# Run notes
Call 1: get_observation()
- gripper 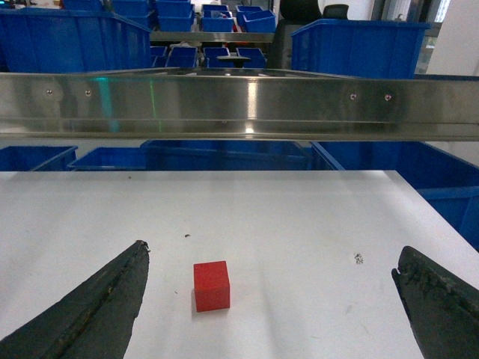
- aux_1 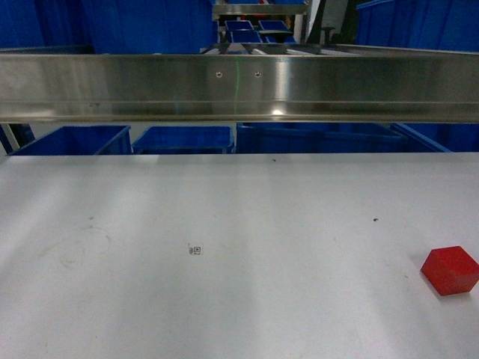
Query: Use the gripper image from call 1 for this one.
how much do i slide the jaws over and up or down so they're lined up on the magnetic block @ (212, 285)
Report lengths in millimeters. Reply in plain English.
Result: Slide 43mm to the left and 159mm down.
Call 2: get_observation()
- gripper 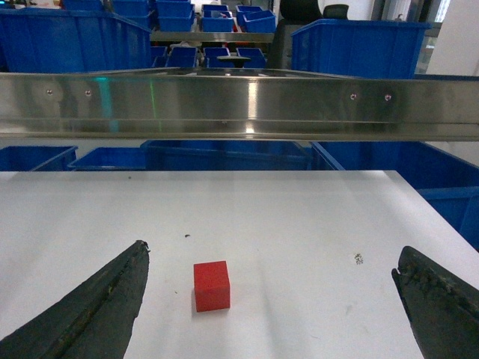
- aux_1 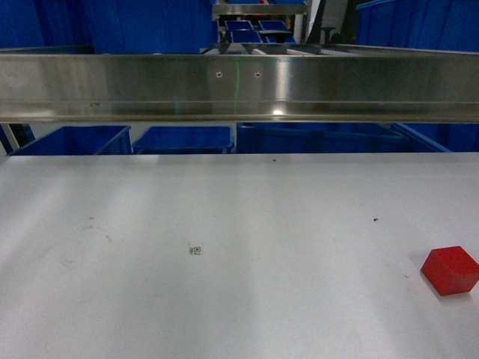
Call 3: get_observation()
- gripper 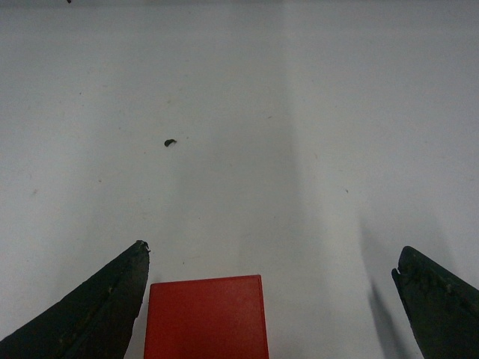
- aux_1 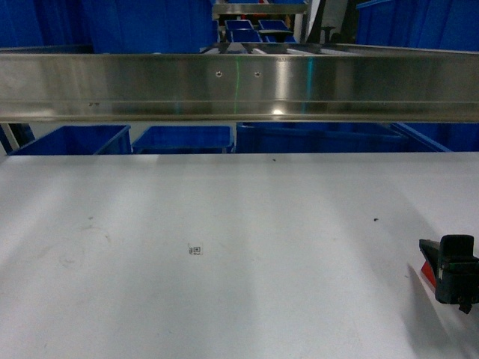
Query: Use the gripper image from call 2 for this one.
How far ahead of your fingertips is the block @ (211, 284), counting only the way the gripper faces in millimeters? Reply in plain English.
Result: Around 128mm forward.
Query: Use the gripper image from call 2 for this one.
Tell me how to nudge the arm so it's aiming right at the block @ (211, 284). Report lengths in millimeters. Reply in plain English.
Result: Translate 44mm to the left and 158mm down.
